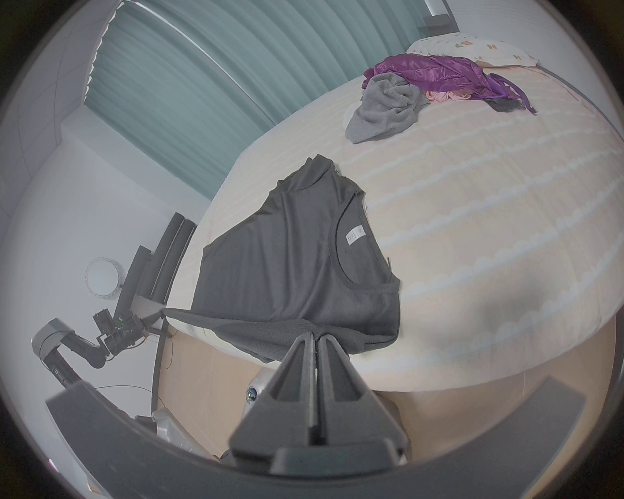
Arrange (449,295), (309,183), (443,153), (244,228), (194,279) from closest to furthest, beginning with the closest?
1. (449,295)
2. (443,153)
3. (309,183)
4. (244,228)
5. (194,279)

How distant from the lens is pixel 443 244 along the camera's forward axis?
0.177 meters

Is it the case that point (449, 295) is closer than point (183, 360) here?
Yes

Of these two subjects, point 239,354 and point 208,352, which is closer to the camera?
point 239,354

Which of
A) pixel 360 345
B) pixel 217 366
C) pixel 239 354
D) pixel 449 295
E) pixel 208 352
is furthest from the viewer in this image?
pixel 208 352

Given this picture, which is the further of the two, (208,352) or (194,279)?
(208,352)

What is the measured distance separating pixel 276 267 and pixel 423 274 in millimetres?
243

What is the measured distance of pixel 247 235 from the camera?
1.454 feet

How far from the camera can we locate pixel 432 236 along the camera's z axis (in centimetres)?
19.0

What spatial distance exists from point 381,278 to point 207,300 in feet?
1.504

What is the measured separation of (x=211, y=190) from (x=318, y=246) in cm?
262.2

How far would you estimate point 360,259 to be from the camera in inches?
9.00

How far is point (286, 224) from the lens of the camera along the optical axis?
35.5 centimetres

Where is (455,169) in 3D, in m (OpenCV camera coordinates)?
(0.227, -0.127, 0.201)

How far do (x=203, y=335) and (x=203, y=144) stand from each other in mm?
2107

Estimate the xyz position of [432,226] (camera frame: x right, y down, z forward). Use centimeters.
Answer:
(16.1, -3.0, 19.4)

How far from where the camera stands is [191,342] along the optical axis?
49.38 inches

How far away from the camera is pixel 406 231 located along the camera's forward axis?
0.704 feet

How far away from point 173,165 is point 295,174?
2508 millimetres

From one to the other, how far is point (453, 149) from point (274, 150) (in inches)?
29.60

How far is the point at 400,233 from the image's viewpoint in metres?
0.219

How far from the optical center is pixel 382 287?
0.191 metres

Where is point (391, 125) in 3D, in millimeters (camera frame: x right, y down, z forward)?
(174, -270, 294)
